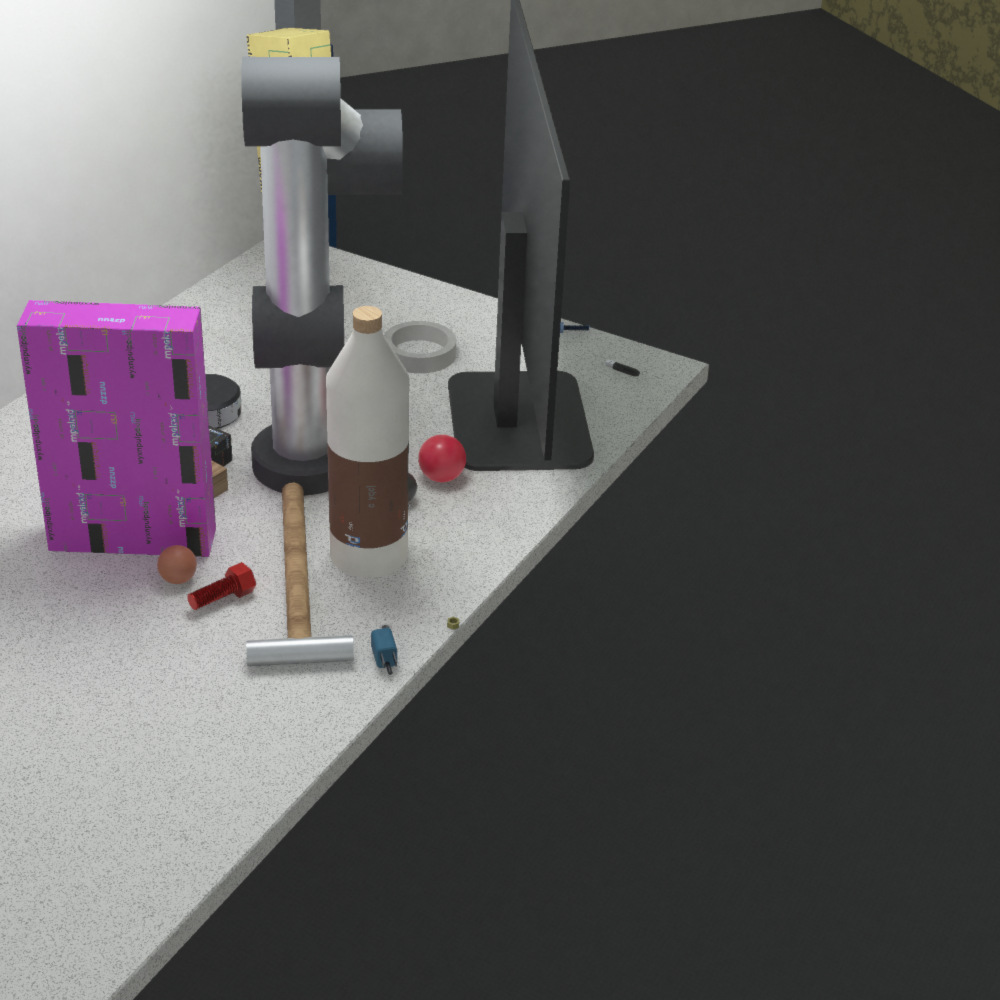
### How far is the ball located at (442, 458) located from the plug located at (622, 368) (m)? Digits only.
0.37

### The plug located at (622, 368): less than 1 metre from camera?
no

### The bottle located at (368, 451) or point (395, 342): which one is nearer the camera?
bottle located at (368, 451)

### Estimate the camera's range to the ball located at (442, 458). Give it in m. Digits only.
2.05

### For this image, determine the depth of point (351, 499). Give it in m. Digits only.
1.87

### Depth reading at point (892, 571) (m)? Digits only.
3.31

